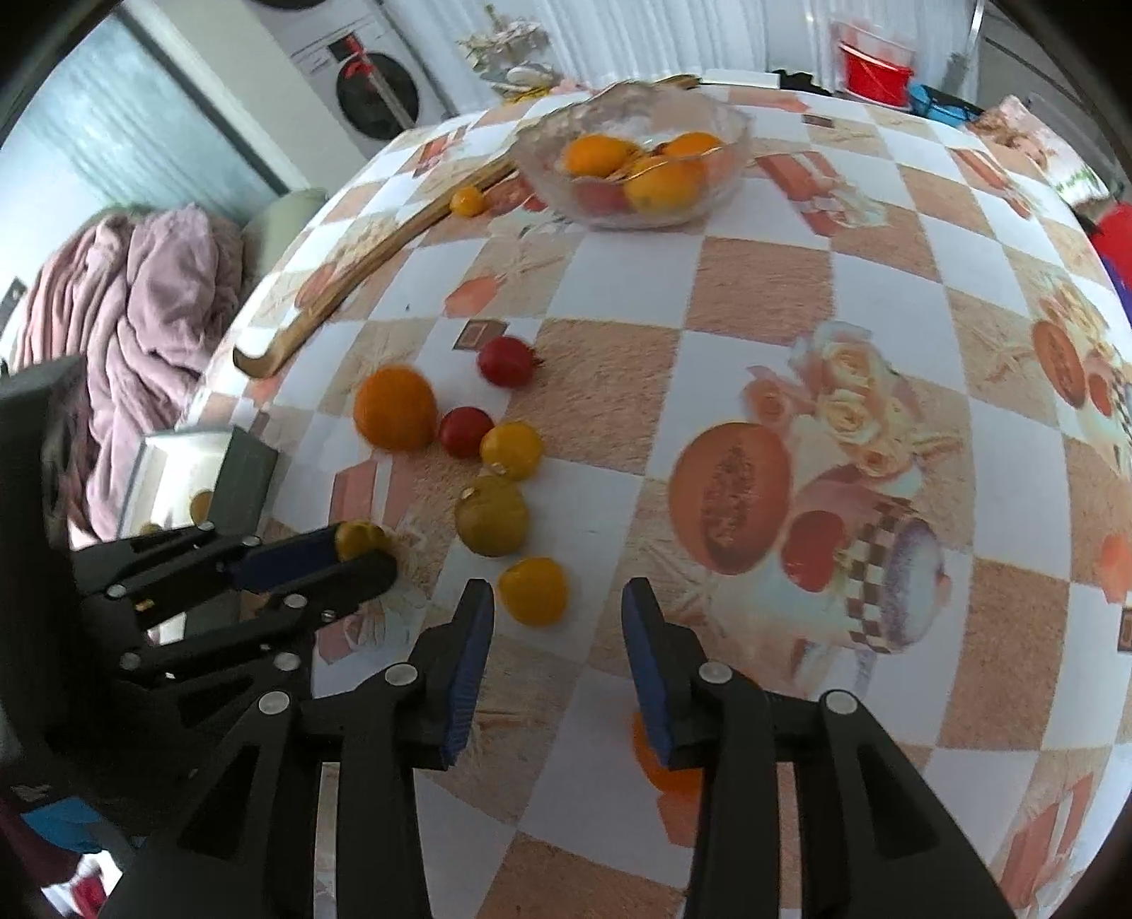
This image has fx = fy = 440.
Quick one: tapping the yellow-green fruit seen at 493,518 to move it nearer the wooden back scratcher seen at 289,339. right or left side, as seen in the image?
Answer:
Right.
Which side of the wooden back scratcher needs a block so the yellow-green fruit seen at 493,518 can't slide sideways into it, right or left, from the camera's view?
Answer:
Right.
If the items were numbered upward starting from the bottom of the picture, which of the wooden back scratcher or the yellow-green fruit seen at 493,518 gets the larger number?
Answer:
The wooden back scratcher.
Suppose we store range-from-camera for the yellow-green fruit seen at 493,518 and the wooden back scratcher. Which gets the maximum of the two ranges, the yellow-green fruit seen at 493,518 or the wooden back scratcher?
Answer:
The wooden back scratcher.
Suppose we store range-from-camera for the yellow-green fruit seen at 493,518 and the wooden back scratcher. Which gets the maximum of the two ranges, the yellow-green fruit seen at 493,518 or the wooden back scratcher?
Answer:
The wooden back scratcher.
